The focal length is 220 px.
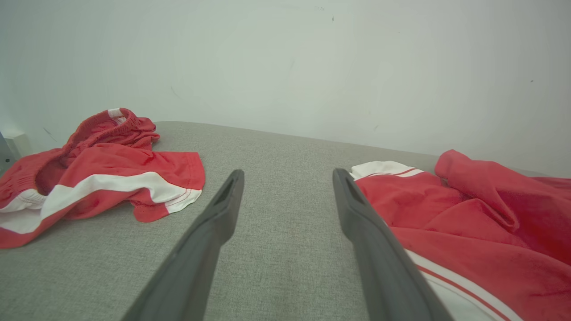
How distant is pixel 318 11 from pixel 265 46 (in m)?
0.147

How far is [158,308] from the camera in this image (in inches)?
2.04

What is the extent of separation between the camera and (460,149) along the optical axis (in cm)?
63.8

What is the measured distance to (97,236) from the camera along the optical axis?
205 mm

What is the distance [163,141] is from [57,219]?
206mm

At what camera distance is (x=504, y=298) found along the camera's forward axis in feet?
0.568

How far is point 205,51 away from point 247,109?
0.176 metres

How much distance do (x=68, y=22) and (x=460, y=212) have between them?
0.929 meters

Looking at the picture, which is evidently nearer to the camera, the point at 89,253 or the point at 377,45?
the point at 89,253

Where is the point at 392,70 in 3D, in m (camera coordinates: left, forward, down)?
(-0.274, 0.549, -0.257)

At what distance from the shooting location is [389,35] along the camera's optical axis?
0.514 m

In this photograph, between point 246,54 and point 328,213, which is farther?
point 246,54

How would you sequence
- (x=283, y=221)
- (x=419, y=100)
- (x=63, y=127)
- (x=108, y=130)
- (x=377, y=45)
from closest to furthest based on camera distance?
(x=283, y=221), (x=108, y=130), (x=377, y=45), (x=419, y=100), (x=63, y=127)

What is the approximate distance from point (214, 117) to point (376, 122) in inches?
18.40

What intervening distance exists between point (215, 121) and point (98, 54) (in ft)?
1.152

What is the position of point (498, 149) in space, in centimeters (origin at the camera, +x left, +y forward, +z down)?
(-64.9, 63.4, -6.2)

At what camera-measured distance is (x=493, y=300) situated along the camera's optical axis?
16.9 centimetres

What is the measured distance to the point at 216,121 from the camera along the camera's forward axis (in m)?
0.627

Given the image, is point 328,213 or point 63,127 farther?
point 63,127

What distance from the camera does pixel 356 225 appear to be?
80mm

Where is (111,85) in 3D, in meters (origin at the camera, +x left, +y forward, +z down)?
(0.495, 0.590, -0.238)

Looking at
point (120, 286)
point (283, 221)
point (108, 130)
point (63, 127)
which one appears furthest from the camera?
point (63, 127)

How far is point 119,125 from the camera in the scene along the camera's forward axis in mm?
303
